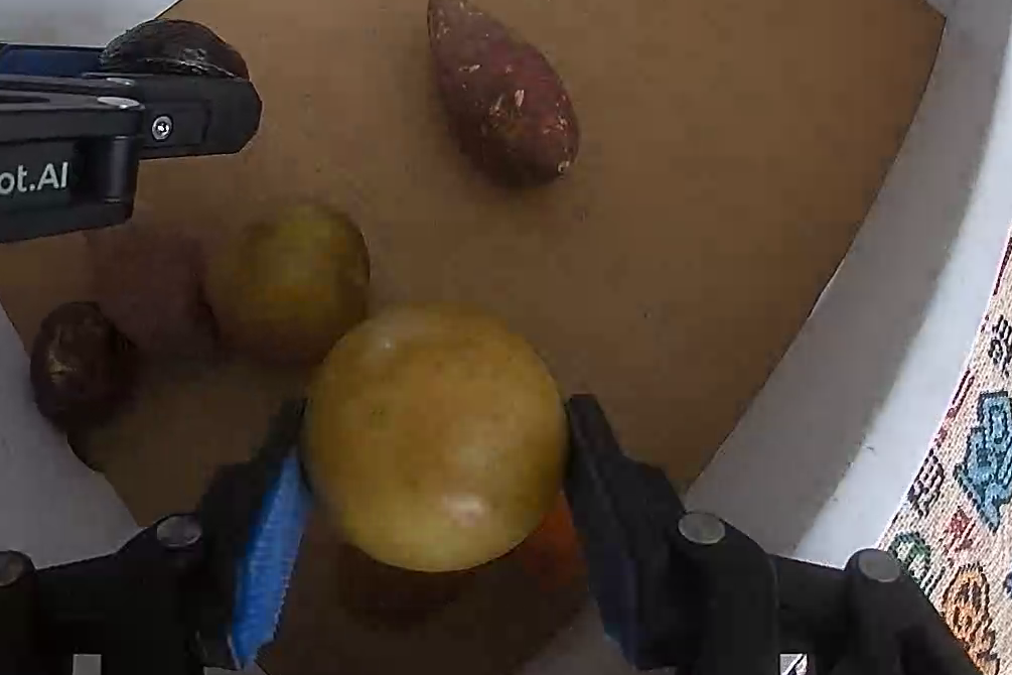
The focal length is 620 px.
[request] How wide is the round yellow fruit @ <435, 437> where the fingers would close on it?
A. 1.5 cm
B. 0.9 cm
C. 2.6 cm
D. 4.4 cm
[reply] D.
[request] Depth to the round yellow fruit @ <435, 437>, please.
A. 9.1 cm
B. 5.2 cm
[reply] A.
